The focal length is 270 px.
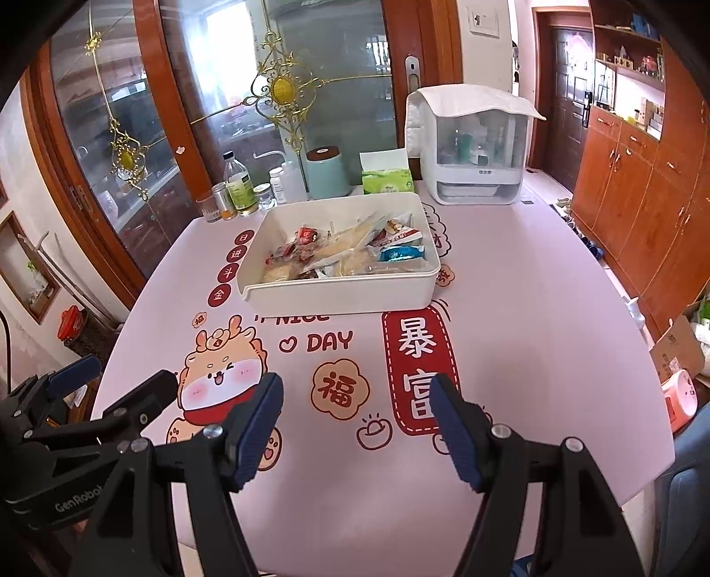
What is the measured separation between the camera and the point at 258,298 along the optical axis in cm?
40.4

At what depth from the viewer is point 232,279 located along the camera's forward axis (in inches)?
21.10

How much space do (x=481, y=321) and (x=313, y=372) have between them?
265 mm

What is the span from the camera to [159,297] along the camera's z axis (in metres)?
0.542

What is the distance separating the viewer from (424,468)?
270 mm

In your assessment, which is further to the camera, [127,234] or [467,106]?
[127,234]

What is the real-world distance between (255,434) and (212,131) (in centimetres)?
85.4

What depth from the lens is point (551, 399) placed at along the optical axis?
0.289 m

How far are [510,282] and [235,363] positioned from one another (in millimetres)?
491

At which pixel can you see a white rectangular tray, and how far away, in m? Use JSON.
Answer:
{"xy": [337, 300], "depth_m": 0.401}

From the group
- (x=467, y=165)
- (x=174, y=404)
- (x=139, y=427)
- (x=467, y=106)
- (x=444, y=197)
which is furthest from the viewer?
(x=444, y=197)

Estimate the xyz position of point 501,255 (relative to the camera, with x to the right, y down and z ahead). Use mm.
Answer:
(290, -99, 481)

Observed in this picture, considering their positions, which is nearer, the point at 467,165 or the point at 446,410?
the point at 446,410

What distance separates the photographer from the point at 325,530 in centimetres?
23.1

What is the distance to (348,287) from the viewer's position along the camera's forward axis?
14.77 inches

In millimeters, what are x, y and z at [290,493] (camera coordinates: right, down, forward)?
(-79, 228, 266)

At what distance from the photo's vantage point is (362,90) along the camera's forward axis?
55.4 cm

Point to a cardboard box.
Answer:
[679,346]

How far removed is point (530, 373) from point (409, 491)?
23.1 cm
